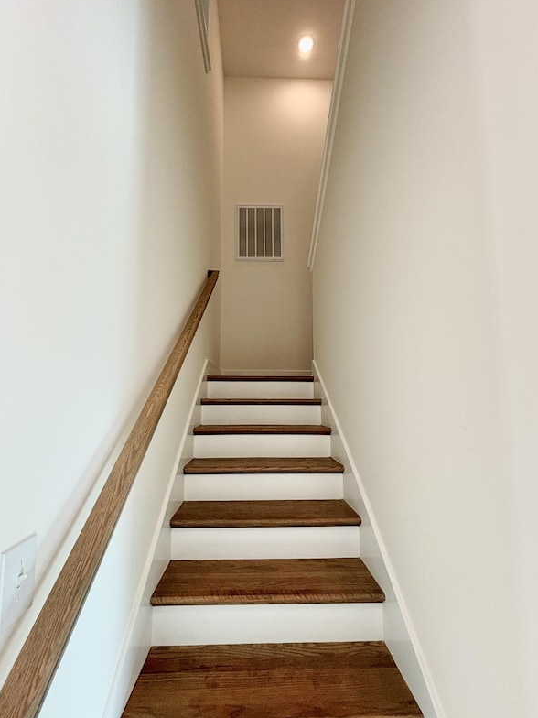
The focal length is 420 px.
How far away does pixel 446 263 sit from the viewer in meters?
1.05

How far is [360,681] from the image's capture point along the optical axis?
1232 millimetres

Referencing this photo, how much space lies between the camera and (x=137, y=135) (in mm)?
1311

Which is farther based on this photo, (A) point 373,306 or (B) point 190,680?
(A) point 373,306

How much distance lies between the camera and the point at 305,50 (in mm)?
4096

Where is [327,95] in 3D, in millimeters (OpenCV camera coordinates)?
(603, -2743, 4439)

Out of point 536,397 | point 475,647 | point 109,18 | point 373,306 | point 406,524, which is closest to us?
point 536,397

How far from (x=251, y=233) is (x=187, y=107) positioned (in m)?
2.03

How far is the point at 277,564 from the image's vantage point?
1.62m

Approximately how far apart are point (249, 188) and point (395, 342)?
11.1ft

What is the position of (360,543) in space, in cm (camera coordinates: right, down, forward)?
(38, 77, 172)

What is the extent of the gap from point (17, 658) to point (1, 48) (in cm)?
91

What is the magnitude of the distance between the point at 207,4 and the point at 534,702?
143 inches

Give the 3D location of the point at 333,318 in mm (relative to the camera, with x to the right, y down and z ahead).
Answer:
(382, -241, 2497)

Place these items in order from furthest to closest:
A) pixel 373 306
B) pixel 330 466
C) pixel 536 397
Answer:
pixel 330 466 → pixel 373 306 → pixel 536 397

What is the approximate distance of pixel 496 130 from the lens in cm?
84

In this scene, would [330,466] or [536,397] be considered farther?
[330,466]

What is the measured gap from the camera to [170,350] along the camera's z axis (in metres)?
1.78

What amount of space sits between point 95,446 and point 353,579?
3.56 ft

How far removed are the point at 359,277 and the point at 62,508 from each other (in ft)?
4.92

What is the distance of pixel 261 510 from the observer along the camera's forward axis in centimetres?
181

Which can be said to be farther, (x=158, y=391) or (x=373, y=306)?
(x=373, y=306)

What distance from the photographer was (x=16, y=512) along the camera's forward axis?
0.67 m
